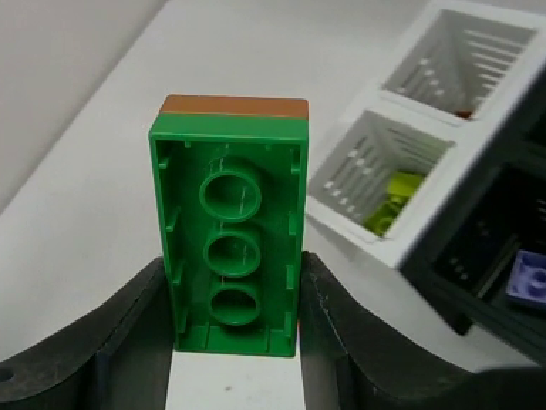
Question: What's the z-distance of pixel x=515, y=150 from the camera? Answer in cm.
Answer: 32.3 cm

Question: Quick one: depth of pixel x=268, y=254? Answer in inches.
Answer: 5.3 in

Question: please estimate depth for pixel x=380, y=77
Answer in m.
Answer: 0.401 m

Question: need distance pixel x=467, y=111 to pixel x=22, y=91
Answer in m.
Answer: 0.630 m

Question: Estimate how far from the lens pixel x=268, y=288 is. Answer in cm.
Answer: 14.1 cm

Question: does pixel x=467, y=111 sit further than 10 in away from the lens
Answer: yes

